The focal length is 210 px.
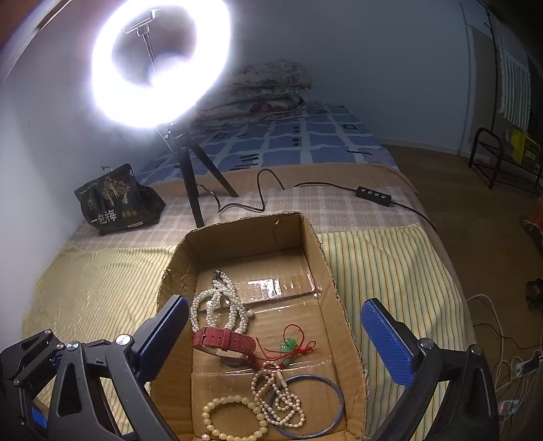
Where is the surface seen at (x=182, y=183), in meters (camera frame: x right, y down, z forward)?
(-0.256, -0.149, 0.538)

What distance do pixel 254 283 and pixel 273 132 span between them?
0.728 metres

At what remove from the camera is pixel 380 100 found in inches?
45.54

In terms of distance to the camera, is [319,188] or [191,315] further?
[319,188]

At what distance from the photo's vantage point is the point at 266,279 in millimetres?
266

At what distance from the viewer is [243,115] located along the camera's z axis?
3.137ft

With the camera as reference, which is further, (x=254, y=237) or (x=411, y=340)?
(x=254, y=237)

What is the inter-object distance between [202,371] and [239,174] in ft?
1.446

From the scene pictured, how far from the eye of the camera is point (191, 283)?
10.37 inches

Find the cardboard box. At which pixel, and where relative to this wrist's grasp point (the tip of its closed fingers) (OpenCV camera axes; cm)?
(323, 266), offset (5.0, -0.5, 7.8)

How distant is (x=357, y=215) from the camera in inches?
13.33

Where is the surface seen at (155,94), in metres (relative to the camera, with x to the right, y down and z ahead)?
(-0.194, -0.236, 0.247)

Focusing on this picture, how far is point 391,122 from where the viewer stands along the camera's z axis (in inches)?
49.68

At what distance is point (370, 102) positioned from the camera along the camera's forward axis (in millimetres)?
1188

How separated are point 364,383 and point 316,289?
135mm

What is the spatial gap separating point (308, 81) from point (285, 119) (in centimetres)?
24.0

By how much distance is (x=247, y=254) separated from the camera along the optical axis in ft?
0.974

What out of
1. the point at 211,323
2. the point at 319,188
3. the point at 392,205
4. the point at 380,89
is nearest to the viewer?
the point at 211,323
